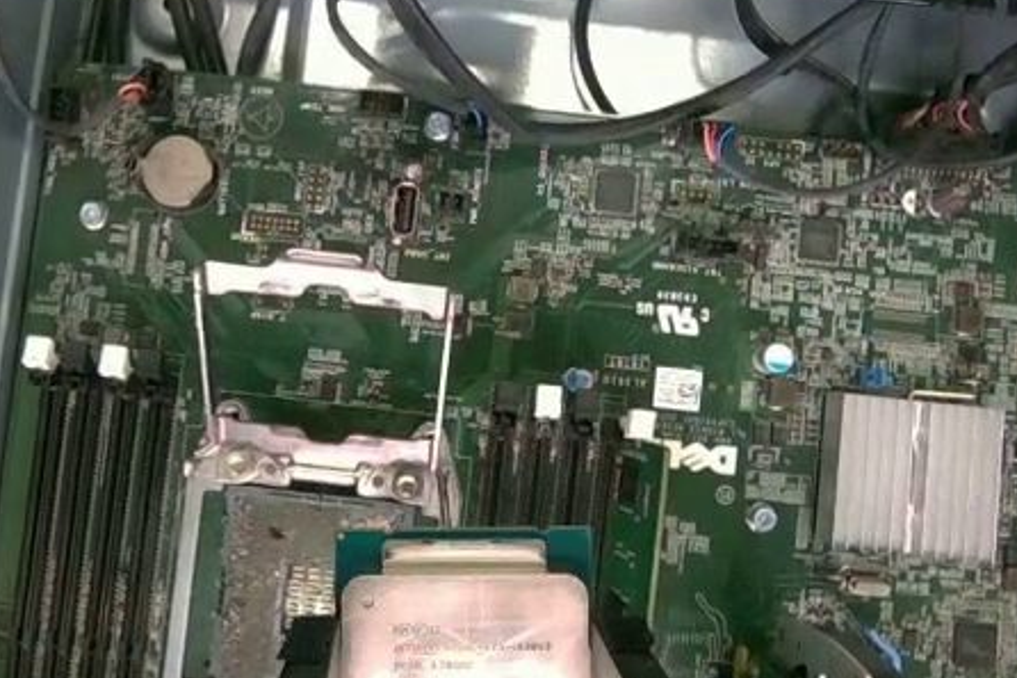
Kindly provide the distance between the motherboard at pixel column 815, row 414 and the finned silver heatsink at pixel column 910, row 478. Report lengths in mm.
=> 28 millimeters.
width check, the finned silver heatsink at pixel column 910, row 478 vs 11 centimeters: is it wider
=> No.
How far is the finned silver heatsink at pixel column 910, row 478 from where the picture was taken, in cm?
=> 24 centimeters.
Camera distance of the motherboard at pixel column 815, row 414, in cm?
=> 25 centimeters.
